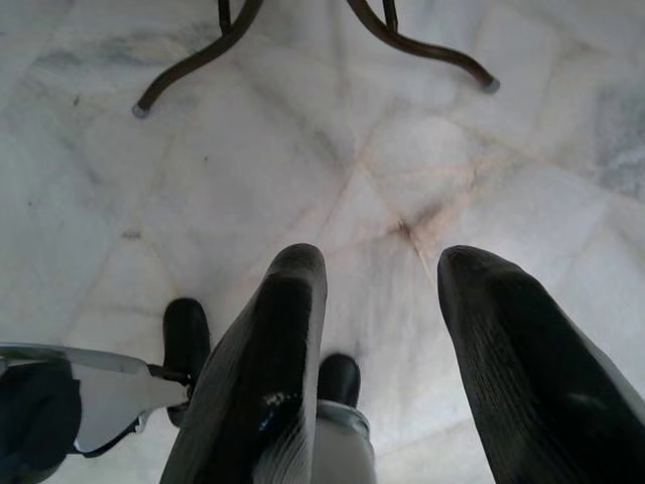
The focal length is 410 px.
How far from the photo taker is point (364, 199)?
699 mm

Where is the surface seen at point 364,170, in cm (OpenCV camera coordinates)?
(7.2, -11.3, 70.9)

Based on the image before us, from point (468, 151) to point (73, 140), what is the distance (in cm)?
70.2

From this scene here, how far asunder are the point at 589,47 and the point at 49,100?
1.020m

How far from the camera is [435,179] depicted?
70.4 cm

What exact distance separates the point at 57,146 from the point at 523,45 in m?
0.876

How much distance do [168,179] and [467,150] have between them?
52.1 centimetres

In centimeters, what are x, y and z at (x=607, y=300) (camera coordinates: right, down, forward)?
(46.1, 10.5, 66.2)

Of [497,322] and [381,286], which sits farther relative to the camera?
[381,286]

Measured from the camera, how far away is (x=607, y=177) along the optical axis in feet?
2.303

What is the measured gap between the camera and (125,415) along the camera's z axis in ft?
1.326

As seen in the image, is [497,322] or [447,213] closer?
[497,322]

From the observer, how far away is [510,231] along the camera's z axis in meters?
0.686

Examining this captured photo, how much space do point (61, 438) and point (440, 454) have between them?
524mm

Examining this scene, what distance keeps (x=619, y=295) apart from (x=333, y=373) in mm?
480

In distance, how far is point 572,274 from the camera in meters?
0.671

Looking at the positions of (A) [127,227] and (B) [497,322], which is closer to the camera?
(B) [497,322]

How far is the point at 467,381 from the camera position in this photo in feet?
0.274

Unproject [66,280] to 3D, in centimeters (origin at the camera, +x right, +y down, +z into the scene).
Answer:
(-42.9, 7.5, 68.4)

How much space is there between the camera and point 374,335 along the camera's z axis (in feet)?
2.156

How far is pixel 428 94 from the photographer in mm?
735
